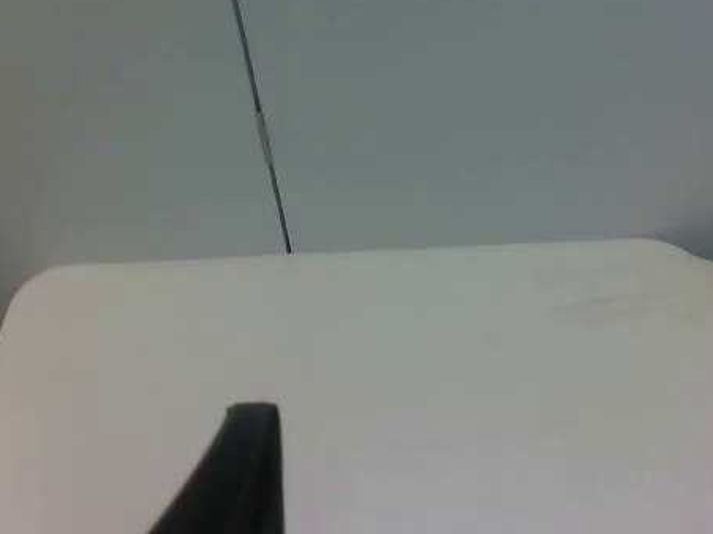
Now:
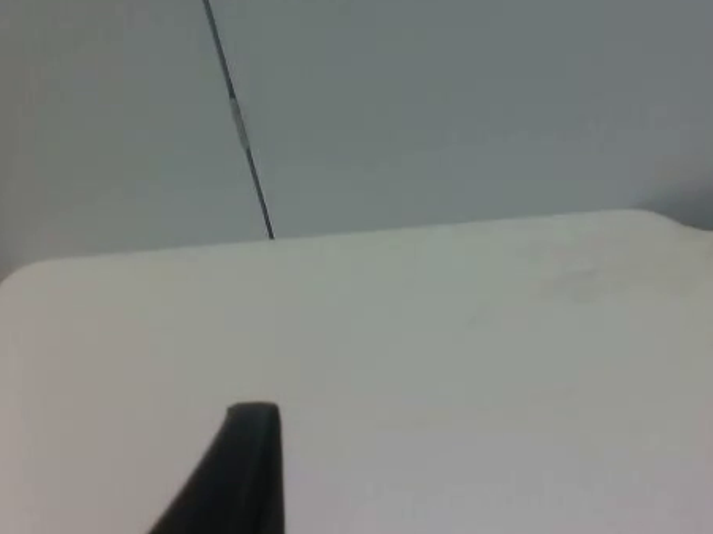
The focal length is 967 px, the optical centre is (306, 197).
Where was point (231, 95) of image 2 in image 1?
[257, 110]
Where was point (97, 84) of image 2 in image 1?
[126, 94]
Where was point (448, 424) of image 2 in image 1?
[459, 441]
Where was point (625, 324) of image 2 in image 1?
[637, 350]
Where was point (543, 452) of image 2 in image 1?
[552, 472]
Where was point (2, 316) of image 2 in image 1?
[22, 320]
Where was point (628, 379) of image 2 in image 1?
[639, 404]
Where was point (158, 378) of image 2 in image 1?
[174, 385]
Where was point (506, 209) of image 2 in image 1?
[522, 232]
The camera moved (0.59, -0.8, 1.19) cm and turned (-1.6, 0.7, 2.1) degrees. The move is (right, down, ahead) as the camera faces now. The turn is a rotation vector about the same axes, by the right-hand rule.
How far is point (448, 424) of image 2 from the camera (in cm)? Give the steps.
In image 1: (459, 441)
Lens distortion: small
With the camera's turn undone = (459, 441) rotated by (1.6, -0.7, -2.1) degrees = (454, 407)
Parallax in y = 407 − 424 = -17 px
Pixels from centre = 407 − 197 = 210 px
Depth = (focal length × move down − pixels from centre × move ahead) / parallax = (967 × (-0.8) − 210 × 1.19) / (-17) = (-773.6 − 249.9) / (-17) = -1023.5 / (-17) = 60.2 cm
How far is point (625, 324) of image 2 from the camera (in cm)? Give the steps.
In image 1: (637, 350)
Lens distortion: small
With the camera's turn undone = (637, 350) rotated by (1.6, -0.7, -2.1) degrees = (627, 310)
Parallax in y = 310 − 324 = -14 px
Pixels from centre = 310 − 197 = 113 px
Depth = (focal length × move down − pixels from centre × move ahead) / parallax = (967 × (-0.8) − 113 × 1.19) / (-14) = (-773.6 − 134.47) / (-14) = -908.07 / (-14) = 64.9 cm
